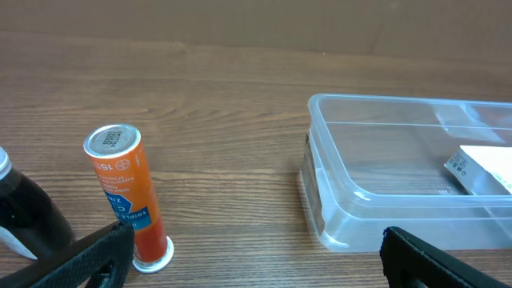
> What distance is the dark bottle from the robot's fingertips? Round it.
7 inches
